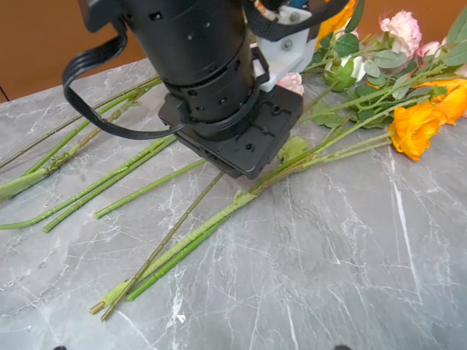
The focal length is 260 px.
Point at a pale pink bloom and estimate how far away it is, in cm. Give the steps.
Pixel: (402, 26)
Edges: (394, 15), (414, 53)
Span in pixels = sqrt((414 - 394)^2 + (53 - 15)^2) = 43 px
Actual span ≈ 5.8 cm
Distance = focal length * actual span / span in pixels = 260 * 5.8 / 43 = 35.1 cm
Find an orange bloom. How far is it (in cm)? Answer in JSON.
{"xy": [454, 103], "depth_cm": 32.6}
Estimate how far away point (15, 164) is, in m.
0.323
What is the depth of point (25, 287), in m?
0.237
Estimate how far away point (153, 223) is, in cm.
27.3
